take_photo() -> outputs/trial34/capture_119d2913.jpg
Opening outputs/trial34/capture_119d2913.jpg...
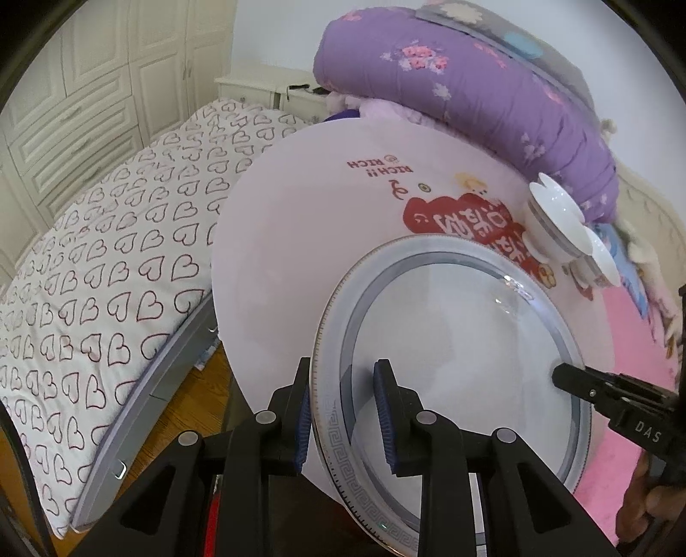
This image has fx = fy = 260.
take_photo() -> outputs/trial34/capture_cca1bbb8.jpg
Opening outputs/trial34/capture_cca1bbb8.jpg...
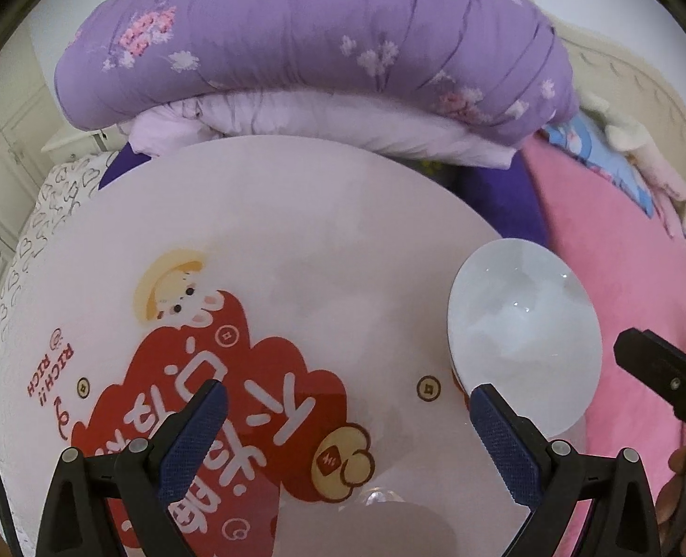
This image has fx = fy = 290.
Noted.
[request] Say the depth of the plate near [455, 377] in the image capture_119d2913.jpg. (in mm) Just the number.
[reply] 147
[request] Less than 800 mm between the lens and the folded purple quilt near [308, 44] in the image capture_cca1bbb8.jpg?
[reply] yes
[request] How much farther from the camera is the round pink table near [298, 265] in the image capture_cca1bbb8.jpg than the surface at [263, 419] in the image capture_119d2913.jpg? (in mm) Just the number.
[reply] 155
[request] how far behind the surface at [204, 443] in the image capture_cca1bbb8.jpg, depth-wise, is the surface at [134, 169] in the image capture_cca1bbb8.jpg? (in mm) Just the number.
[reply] 195
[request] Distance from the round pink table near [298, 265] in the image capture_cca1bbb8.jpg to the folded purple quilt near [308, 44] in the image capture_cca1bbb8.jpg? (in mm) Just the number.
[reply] 348
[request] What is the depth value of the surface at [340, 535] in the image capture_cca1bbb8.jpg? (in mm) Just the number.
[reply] 138
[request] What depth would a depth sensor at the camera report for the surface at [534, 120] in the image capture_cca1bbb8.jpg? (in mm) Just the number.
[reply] 373
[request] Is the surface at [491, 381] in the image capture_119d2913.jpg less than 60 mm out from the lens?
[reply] no
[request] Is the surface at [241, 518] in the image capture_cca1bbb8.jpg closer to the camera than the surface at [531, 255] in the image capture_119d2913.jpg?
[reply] yes
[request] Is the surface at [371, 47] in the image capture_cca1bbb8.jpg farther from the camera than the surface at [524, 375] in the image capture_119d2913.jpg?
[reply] yes
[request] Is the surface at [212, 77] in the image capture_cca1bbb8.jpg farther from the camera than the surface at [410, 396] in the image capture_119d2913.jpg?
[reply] yes
